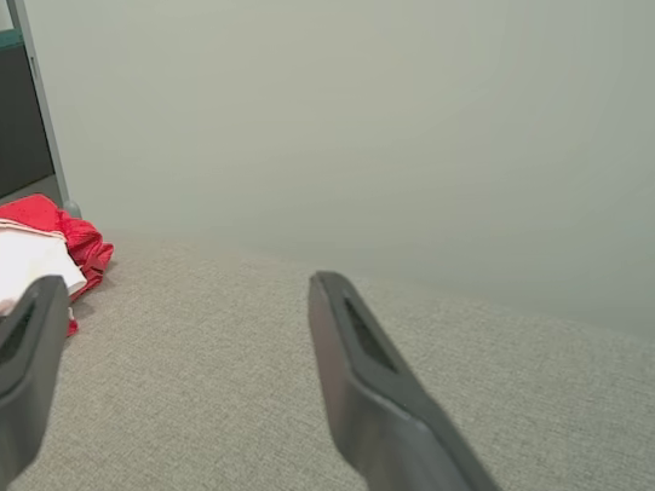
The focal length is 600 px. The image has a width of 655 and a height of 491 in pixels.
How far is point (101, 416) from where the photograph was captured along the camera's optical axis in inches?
12.30

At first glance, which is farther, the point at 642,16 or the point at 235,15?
the point at 235,15

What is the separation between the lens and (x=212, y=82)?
2.566 feet

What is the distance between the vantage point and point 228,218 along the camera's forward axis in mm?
862

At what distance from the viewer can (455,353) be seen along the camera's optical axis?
0.38 m

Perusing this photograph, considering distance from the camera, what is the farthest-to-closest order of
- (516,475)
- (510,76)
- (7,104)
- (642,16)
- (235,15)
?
(7,104), (235,15), (510,76), (642,16), (516,475)

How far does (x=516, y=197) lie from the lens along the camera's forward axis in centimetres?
67.3

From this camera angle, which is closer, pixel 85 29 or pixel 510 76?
pixel 510 76

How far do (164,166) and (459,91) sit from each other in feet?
1.44

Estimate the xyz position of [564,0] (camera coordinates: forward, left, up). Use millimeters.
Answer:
(586, -205, 218)

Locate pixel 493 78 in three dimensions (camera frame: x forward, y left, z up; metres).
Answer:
(0.636, -0.158, 0.165)

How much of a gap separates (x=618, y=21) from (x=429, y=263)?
0.30 meters

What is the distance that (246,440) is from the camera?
0.977 ft

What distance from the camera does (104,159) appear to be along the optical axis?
0.93 metres

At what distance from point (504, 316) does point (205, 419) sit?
216 mm

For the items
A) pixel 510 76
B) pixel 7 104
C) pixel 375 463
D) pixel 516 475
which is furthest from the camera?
pixel 7 104

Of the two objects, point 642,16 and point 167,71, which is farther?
point 167,71

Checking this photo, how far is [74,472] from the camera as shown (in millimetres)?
276

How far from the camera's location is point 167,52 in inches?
31.31

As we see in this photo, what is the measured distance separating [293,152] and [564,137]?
297mm

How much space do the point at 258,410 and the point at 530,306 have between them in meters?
0.47

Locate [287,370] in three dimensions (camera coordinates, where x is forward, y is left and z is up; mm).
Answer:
(354, 23, -73)

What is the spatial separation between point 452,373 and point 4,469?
1.004 feet
